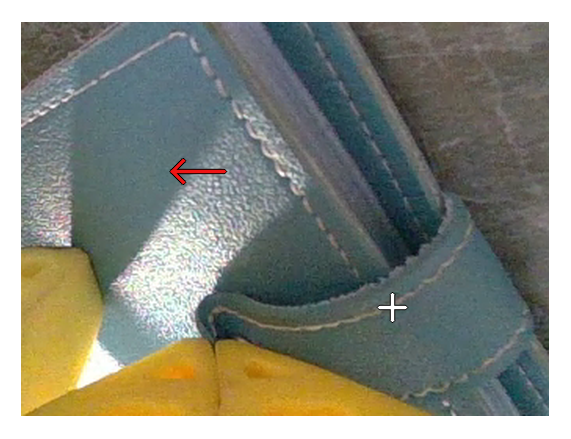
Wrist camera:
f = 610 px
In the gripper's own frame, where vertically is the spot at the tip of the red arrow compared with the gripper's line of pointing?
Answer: 32 millimetres up.
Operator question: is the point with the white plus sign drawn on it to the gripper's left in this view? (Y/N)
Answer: N.
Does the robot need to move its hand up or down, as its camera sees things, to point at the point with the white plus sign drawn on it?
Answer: Up.
